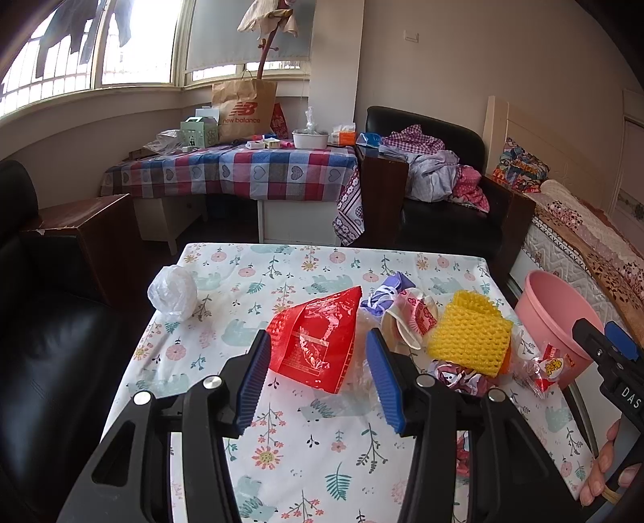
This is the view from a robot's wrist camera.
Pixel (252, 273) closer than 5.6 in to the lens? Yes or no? no
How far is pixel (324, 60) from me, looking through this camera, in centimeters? about 106.5 cm
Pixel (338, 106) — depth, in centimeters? about 123.3 cm
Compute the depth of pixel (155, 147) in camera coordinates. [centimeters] about 94.9 cm
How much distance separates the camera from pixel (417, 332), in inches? about 8.9 in
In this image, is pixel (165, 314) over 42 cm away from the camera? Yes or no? no
